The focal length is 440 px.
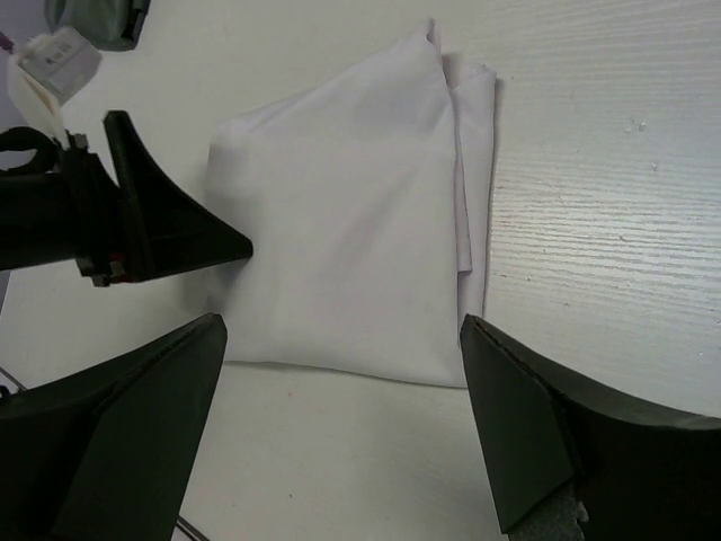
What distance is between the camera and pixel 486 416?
0.404 feet

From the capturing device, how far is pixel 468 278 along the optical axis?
10.20 inches

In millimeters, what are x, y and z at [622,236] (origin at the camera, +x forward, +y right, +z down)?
(218, 130, -21)

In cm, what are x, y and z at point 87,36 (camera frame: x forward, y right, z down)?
(56.6, -35.5, -31.2)

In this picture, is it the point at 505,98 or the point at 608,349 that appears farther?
the point at 505,98

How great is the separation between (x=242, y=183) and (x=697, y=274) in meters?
0.299

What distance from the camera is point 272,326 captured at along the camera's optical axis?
0.295 metres

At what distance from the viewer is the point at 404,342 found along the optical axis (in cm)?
25.9

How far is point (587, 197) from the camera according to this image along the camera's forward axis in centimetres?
23.0

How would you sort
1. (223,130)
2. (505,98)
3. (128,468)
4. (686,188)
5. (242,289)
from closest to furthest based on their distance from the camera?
(128,468) < (686,188) < (505,98) < (242,289) < (223,130)

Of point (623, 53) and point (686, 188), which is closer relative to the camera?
point (686, 188)

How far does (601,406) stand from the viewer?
7.6 cm

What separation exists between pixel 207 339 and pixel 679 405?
0.666ft

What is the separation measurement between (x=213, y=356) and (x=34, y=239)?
0.627 feet

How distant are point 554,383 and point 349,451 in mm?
224

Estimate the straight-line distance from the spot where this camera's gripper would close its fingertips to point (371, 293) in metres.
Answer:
0.121

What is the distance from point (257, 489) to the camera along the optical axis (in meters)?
0.326

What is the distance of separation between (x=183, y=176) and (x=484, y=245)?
31.8cm

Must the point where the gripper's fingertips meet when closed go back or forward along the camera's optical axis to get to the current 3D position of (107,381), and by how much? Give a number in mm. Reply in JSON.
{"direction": "back", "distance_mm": 62}

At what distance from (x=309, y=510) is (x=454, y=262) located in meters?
0.194

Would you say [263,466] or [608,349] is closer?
[608,349]

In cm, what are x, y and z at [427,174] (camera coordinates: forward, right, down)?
(27.3, 4.1, -6.4)

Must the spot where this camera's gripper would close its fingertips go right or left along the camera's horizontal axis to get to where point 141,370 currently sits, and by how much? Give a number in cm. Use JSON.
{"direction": "left", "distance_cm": 4.1}

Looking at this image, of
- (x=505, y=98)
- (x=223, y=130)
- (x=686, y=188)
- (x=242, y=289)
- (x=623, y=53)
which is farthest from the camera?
(x=223, y=130)

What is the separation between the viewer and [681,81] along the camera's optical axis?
213 mm

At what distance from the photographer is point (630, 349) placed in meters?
0.210

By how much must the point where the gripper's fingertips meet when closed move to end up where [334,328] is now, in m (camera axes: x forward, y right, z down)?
(0.125, -0.010, 0.015)
